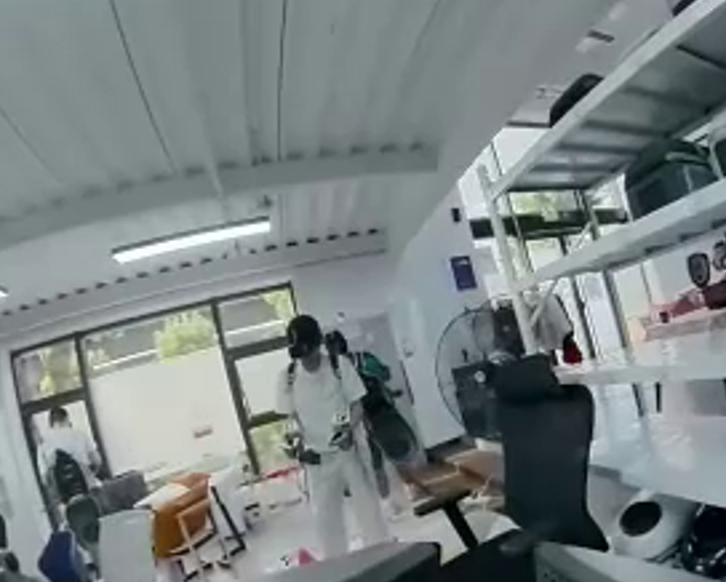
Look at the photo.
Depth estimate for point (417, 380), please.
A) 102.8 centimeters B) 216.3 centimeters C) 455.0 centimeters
C) 455.0 centimeters
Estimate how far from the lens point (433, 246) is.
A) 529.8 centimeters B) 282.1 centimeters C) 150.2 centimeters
A) 529.8 centimeters
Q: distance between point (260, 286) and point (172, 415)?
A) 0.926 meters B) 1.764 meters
B) 1.764 meters
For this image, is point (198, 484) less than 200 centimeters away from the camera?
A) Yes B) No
B) No
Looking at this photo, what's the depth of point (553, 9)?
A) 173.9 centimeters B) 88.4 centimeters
A) 173.9 centimeters
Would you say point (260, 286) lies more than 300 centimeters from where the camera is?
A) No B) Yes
B) Yes
